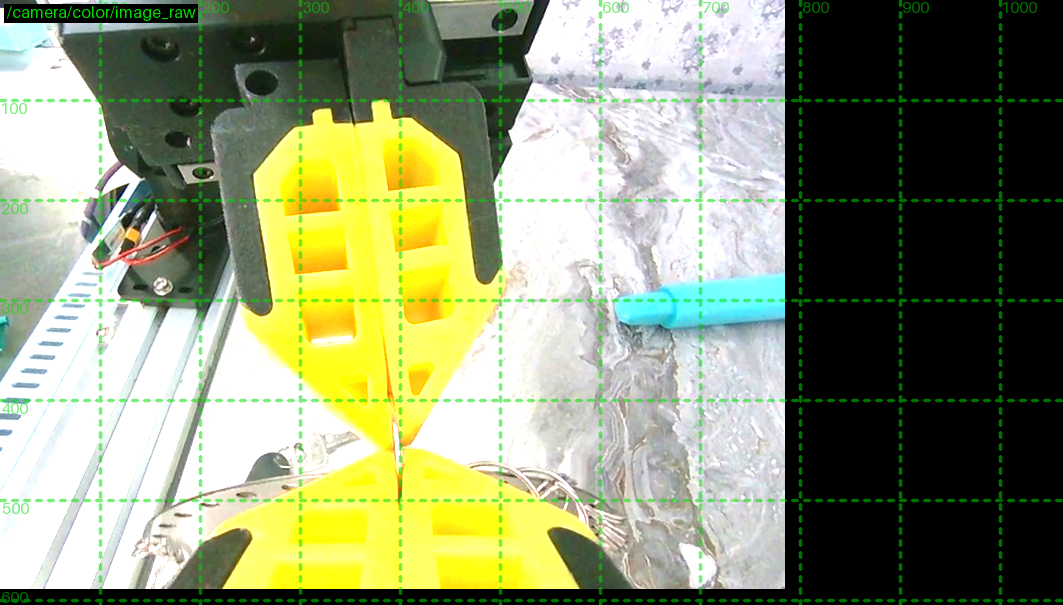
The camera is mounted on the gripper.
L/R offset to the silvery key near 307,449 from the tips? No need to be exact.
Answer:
left by 53 mm
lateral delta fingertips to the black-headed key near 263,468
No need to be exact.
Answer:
left by 77 mm
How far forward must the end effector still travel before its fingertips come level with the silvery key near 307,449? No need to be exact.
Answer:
153 mm
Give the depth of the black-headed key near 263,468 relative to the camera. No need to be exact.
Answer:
278 mm
